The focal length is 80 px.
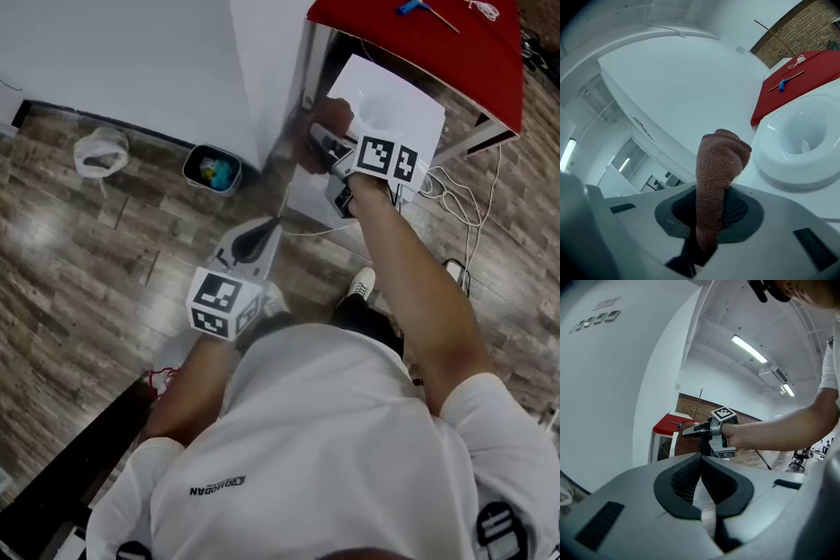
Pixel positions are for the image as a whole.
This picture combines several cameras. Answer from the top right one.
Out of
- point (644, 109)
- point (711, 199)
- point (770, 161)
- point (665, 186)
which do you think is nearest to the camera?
point (711, 199)

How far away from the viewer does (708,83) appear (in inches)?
18.43

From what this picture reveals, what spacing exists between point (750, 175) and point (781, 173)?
0.060 m

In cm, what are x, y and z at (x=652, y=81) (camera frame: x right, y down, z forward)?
(-25.6, -29.8, 35.3)

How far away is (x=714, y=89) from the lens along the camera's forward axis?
469 mm

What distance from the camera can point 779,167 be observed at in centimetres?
8.2

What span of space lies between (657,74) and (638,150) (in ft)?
15.063

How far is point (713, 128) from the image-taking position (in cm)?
38.0

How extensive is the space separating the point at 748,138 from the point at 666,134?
436mm

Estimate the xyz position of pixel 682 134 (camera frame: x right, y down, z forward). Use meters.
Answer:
(-0.069, -0.023, 0.328)

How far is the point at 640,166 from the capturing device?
4.417 meters

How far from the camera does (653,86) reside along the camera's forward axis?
34.9 cm

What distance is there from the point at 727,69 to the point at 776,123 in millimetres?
844

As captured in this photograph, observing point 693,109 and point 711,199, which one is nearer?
point 711,199

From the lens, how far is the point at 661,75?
0.382 m

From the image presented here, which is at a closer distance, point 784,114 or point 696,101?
point 784,114

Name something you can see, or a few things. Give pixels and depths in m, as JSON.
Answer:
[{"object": "brown cloth", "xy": [719, 163], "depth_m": 0.071}]

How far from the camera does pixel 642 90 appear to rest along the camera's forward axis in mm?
326
